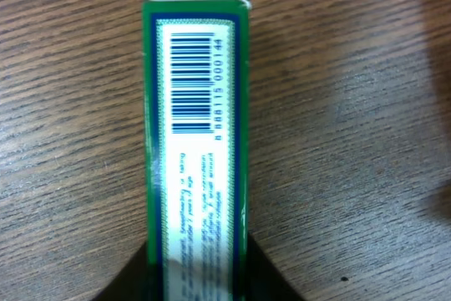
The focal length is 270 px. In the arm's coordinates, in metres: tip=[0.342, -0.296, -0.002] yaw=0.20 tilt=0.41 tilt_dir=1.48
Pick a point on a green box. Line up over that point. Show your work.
Green box: at (196, 48)
Going straight down, the gripper lands at: (198, 247)
Offset right in the picture ≈ -0.004 m
Offset up in the picture ≈ 0.059 m
Picture right, in the arm's axes = (cos(yaw), sin(yaw)) = (cos(0.20), sin(0.20)) = (0.980, 0.199)
Picture up, in the arm's axes = (-sin(yaw), cos(yaw)) = (-0.199, 0.980)
Move = offset right * picture right + offset up * picture up = -0.004 * (0.980, 0.199) + 0.059 * (-0.199, 0.980) = (-0.016, 0.057) m
Goal = tip + move = (0.342, -0.296) + (-0.016, 0.057) = (0.326, -0.239) m
Length of the move = sqrt((-0.016)^2 + 0.057^2) = 0.059 m
Lined up before the move (within 0.02 m)? 0.059 >= 0.02, so no
